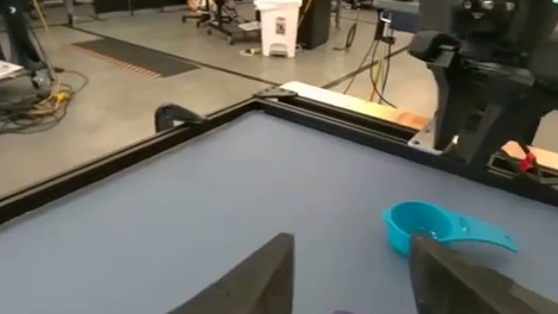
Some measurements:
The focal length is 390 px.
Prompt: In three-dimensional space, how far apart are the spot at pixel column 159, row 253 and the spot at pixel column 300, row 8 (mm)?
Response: 4569 millimetres

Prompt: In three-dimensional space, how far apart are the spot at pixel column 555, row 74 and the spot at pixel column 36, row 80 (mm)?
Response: 3649 millimetres

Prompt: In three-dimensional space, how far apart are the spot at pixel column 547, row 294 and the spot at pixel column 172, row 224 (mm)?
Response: 379 millimetres

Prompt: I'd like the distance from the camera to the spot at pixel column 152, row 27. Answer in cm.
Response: 529.3 centimetres

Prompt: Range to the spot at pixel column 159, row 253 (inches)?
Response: 14.9 inches

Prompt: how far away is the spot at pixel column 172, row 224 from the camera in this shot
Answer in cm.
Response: 41.8 centimetres

